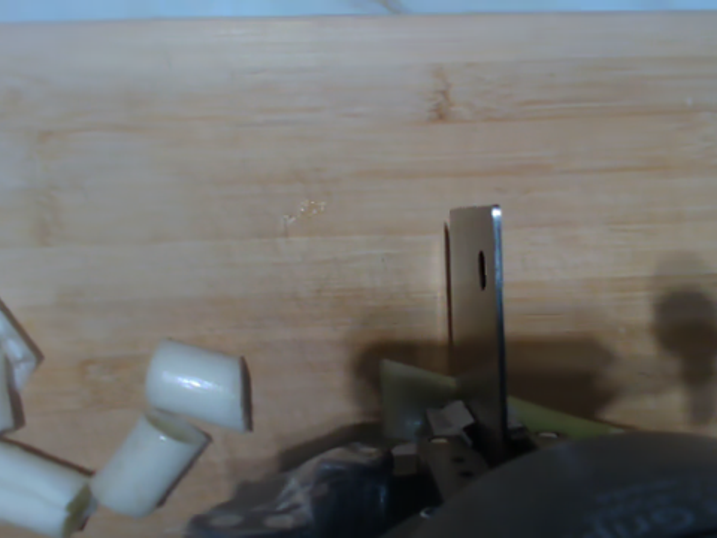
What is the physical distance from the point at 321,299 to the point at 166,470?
79mm

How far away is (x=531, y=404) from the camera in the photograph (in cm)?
23.7

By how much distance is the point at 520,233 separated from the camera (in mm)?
250

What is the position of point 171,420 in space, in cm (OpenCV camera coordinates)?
(-6.6, 5.4, 23.9)

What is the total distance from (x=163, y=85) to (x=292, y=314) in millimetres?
93

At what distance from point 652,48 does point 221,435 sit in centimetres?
21.2

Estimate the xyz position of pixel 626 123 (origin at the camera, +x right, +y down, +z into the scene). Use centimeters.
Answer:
(9.9, -5.4, 25.1)

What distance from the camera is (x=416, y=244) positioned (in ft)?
0.813

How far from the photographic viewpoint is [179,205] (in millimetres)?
241

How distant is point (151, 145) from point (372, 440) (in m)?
0.133

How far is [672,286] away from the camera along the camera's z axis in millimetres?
256

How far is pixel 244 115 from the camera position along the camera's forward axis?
241 millimetres

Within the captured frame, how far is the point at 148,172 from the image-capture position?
24.0cm

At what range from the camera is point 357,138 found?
244 millimetres

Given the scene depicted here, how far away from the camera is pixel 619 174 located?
252mm

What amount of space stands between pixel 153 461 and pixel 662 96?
0.731 ft

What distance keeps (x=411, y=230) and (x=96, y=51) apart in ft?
0.417

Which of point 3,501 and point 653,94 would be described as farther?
point 653,94

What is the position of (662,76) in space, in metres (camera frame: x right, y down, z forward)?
(0.112, -0.071, 0.251)

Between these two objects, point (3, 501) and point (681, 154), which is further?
point (681, 154)

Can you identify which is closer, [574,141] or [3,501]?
[3,501]
